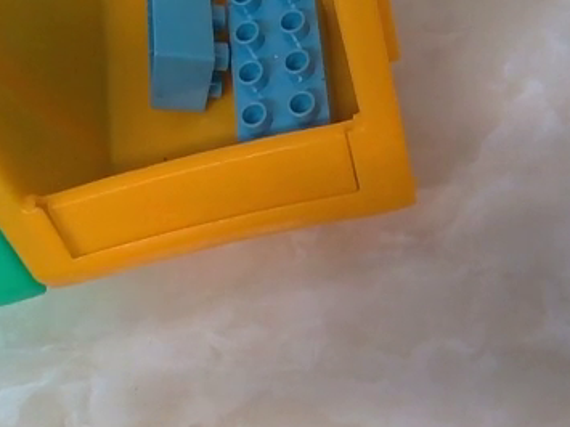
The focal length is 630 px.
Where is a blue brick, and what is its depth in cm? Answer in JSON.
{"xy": [280, 85], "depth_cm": 20.9}
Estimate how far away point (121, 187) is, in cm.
18.2
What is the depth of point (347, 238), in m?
0.214
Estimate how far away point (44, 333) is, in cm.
22.7
